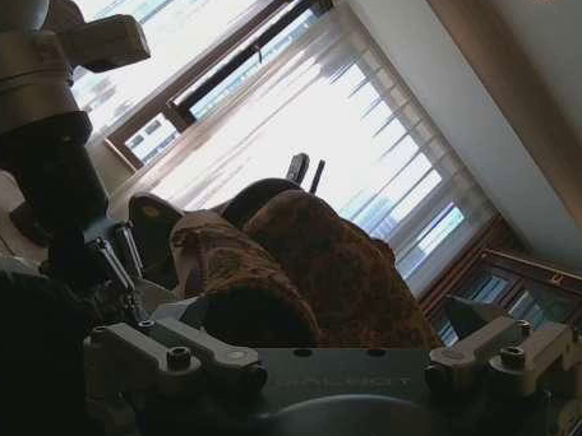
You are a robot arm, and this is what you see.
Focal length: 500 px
direct distance the surface at 401,97–the surface at 451,79 (metres) ... 0.7
Euclidean the surface at 395,182–the surface at 559,105 (metres) ... 1.3
the surface at 301,69–the surface at 350,204 distance (metres) ... 1.0
the surface at 562,233 z-depth (metres) ... 3.3
closer: the surface at 559,105 or the surface at 401,97 ... surface at 559,105
distance camera to the surface at 350,204 (metres) ... 3.6
